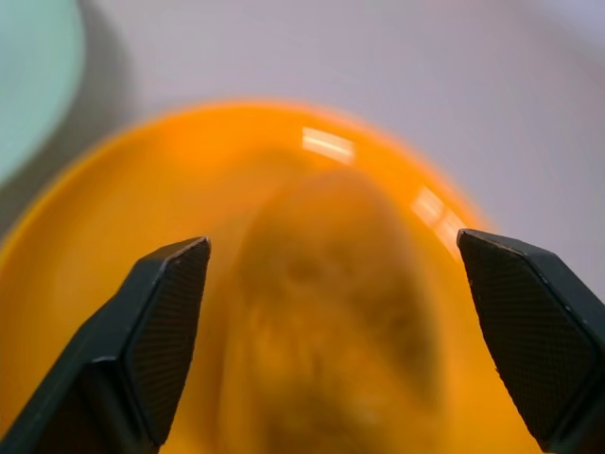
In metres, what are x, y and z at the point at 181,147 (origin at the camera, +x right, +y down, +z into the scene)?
(-0.047, -0.032, 0.150)

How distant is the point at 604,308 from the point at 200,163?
0.441ft

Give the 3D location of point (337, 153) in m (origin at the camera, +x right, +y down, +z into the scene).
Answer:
(0.019, -0.035, 0.178)

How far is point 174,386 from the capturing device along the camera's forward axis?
0.076 meters

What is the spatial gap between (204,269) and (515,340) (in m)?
0.075

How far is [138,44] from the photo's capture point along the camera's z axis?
178mm

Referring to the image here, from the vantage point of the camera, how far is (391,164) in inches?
7.26

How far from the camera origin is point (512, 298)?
7.9cm

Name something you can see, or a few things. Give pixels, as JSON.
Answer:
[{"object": "yellow fruit", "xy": [326, 313]}]

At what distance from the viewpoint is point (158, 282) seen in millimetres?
70

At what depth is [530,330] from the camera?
2.86 inches

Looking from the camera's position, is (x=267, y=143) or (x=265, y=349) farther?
(x=267, y=143)

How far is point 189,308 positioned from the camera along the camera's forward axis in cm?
8.6

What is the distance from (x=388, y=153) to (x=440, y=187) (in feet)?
0.102

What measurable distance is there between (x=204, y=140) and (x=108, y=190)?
0.044 metres

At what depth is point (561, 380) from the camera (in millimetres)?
65

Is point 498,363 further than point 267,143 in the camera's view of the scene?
No
